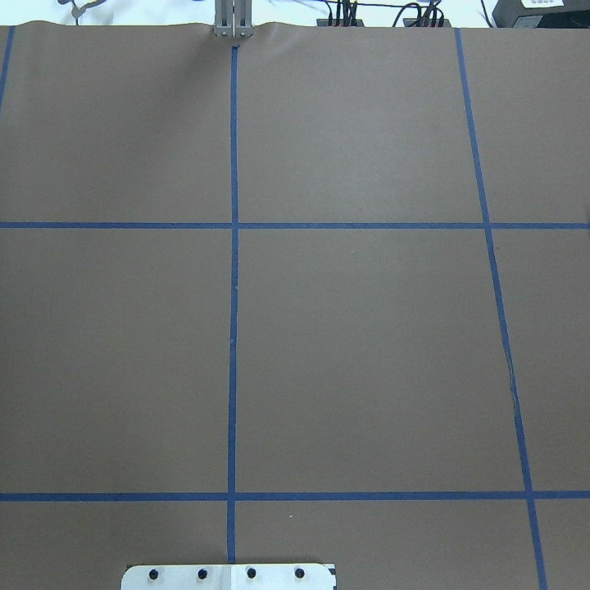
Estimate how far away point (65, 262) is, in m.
0.879
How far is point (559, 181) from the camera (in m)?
0.935
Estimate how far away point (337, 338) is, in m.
0.841
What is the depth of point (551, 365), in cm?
82.5
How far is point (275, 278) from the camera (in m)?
0.866
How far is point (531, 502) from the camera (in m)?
0.762
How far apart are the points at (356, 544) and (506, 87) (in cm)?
79.6
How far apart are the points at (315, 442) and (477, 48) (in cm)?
75.9
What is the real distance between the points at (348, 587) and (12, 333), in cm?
57.3
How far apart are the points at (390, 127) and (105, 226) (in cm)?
50.4
